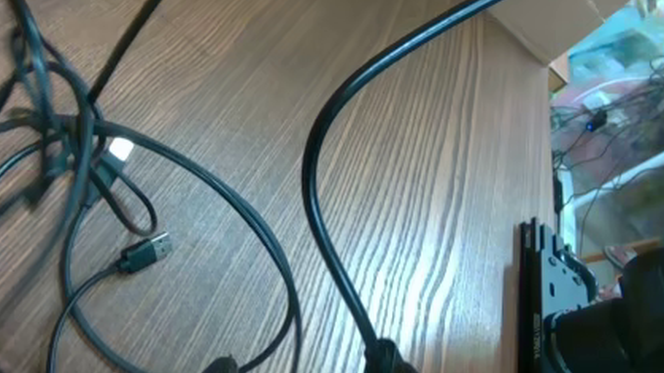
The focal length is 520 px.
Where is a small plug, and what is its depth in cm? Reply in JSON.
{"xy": [148, 249], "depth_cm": 29.1}
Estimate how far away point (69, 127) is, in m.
0.307
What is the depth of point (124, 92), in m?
0.342
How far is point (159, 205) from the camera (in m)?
0.317
